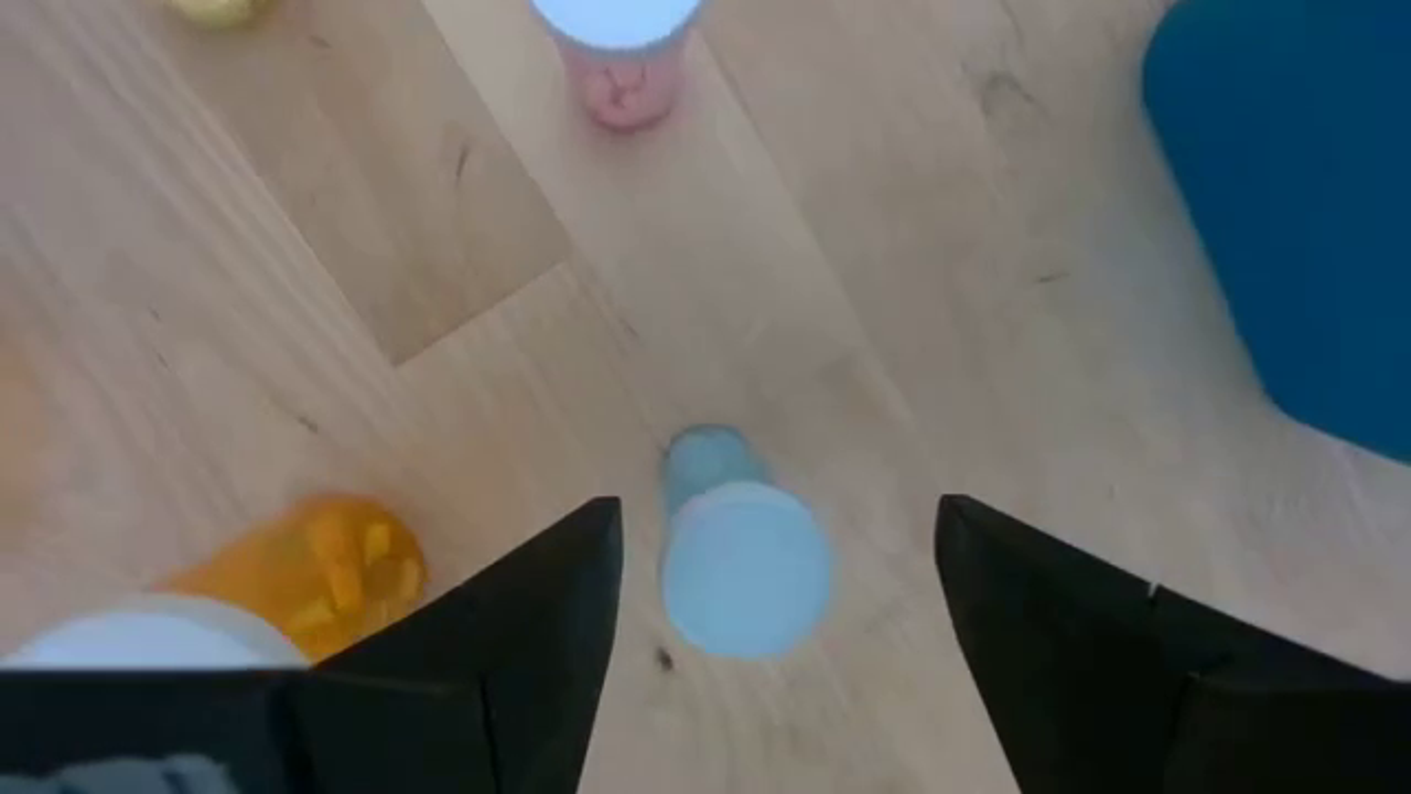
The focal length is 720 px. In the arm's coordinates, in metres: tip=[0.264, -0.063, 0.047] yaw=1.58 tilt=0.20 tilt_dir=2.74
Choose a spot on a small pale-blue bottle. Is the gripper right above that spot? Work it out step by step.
Small pale-blue bottle: at (741, 550)
Going straight down, the gripper lands at: (778, 521)
Offset right in the picture: about -0.007 m
Offset up in the picture: about -0.002 m
Picture right, in the arm's axes = (cos(yaw), sin(yaw)) = (cos(1.58), sin(1.58)) = (-0.009, 1.000)
Picture up, in the arm's axes = (-sin(yaw), cos(yaw)) = (-1.000, -0.009)
Move = offset right * picture right + offset up * picture up = -0.007 * (-0.009, 1.000) + (-0.002) * (-1.000, -0.009) = (0.002, -0.007) m
New position = tip + move = (0.264, -0.063) + (0.002, -0.007) = (0.266, -0.070) m
Distance to move = sqrt(0.002^2 + (-0.007)^2) = 0.007 m
Lined up (within 0.02 m)? 0.007 < 0.02, so yes
